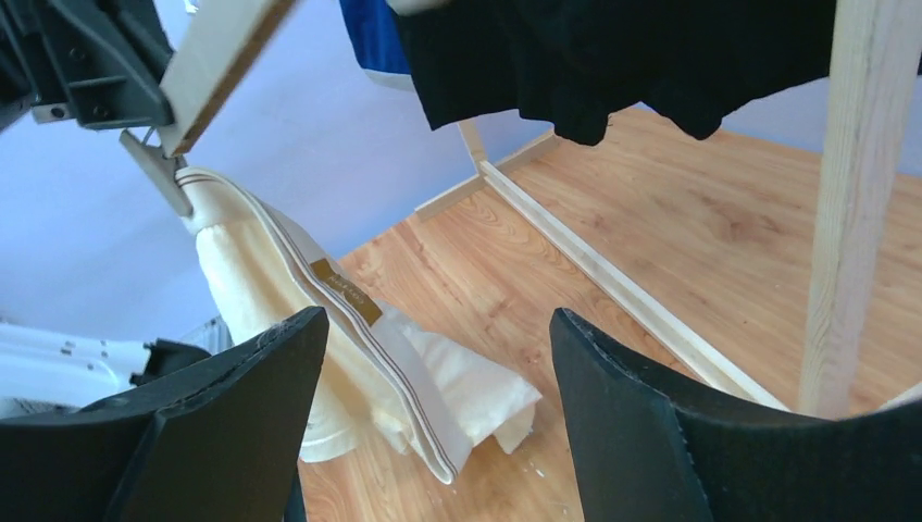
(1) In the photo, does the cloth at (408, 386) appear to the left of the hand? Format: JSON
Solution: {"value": true}
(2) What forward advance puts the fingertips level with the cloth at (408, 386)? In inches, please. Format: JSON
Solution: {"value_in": 2.1}
